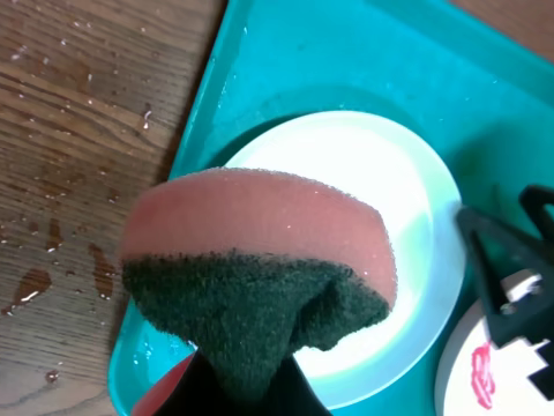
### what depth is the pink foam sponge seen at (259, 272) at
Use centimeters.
5.9

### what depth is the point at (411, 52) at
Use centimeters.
24.4

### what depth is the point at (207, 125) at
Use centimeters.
20.6

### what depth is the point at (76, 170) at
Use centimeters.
19.2

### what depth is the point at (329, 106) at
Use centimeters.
23.2

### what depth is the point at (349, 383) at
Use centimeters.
26.4

